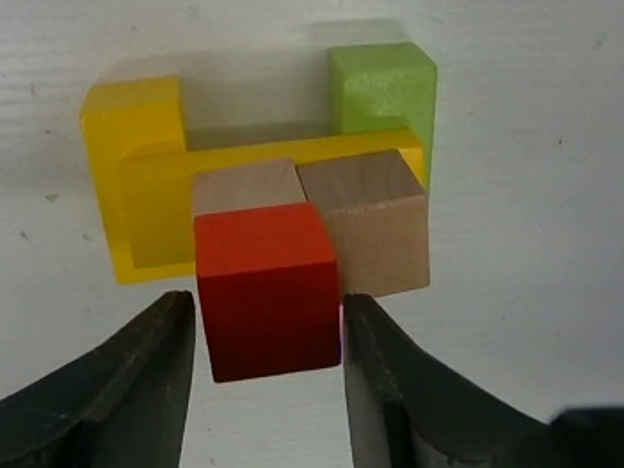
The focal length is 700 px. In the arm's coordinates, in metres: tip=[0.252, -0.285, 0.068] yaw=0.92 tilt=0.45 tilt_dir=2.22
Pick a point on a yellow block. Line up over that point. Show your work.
Yellow block: at (155, 184)
Spot straight below the gripper: (261, 340)
Offset right in the picture: about -0.022 m
Offset up in the picture: about 0.024 m
Picture right, in the arm's axes = (cos(yaw), sin(yaw)) = (cos(0.92), sin(0.92)) = (0.606, 0.796)
Picture up, in the arm's axes = (-sin(yaw), cos(yaw)) = (-0.796, 0.606)
Move = offset right * picture right + offset up * picture up = -0.022 * (0.606, 0.796) + 0.024 * (-0.796, 0.606) = (-0.032, -0.003) m
Goal = tip + move = (0.252, -0.285) + (-0.032, -0.003) = (0.220, -0.288) m
Length of the move = sqrt((-0.032)^2 + (-0.003)^2) = 0.032 m
Already lined up (within 0.02 m)? 0.032 >= 0.02, so no
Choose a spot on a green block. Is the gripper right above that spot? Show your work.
Green block: at (384, 86)
Spot straight below the gripper: (261, 340)
Offset right in the picture: about 0.035 m
Offset up in the picture: about 0.044 m
Picture right, in the arm's axes = (cos(yaw), sin(yaw)) = (cos(0.92), sin(0.92)) = (0.606, 0.796)
Picture up, in the arm's axes = (-sin(yaw), cos(yaw)) = (-0.796, 0.606)
Move = offset right * picture right + offset up * picture up = 0.035 * (0.606, 0.796) + 0.044 * (-0.796, 0.606) = (-0.014, 0.055) m
Goal = tip + move = (0.252, -0.285) + (-0.014, 0.055) = (0.238, -0.230) m
Length of the move = sqrt((-0.014)^2 + 0.055^2) = 0.057 m
Lined up (within 0.02 m)? 0.057 >= 0.02, so no
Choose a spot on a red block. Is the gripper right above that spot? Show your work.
Red block: at (265, 260)
Spot straight below the gripper: (261, 340)
Offset right in the picture: about 0.000 m
Offset up in the picture: about 0.025 m
Picture right, in the arm's axes = (cos(yaw), sin(yaw)) = (cos(0.92), sin(0.92)) = (0.606, 0.796)
Picture up, in the arm's axes = (-sin(yaw), cos(yaw)) = (-0.796, 0.606)
Move = offset right * picture right + offset up * picture up = 0.000 * (0.606, 0.796) + 0.025 * (-0.796, 0.606) = (-0.020, 0.015) m
Goal = tip + move = (0.252, -0.285) + (-0.020, 0.015) = (0.232, -0.270) m
Length of the move = sqrt((-0.020)^2 + 0.015^2) = 0.025 m
Lined up (within 0.02 m)? 0.025 >= 0.02, so no
